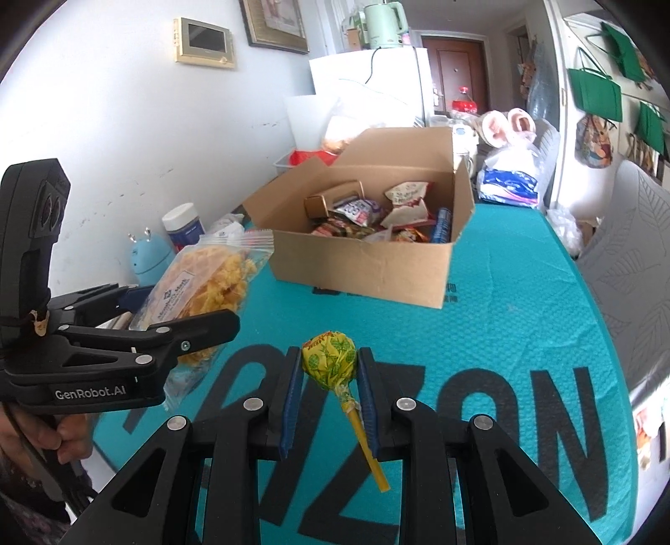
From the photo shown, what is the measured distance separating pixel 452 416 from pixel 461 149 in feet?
1.976

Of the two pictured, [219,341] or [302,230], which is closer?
[219,341]

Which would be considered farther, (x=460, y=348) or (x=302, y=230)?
(x=302, y=230)

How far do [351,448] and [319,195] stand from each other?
33.8 centimetres

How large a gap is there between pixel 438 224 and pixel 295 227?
0.218m

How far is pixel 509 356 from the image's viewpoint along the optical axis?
0.208 m

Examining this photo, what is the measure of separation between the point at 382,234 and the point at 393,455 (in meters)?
0.292

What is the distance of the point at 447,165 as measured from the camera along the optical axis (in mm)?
377

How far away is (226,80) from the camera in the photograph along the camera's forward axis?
532mm

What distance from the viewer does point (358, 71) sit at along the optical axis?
2.577 feet

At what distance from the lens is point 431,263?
23.9 centimetres

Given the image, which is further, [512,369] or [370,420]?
[512,369]

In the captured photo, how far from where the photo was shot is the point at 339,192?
0.396 meters

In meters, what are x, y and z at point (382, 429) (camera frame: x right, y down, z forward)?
(0.017, 0.044, 0.071)

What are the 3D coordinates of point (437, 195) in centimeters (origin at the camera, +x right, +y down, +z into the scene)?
(18.9, -16.0, 40.5)

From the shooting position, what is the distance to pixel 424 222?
362mm

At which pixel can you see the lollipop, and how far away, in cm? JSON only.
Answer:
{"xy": [330, 356], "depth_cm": 10.9}

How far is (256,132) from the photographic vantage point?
0.723m
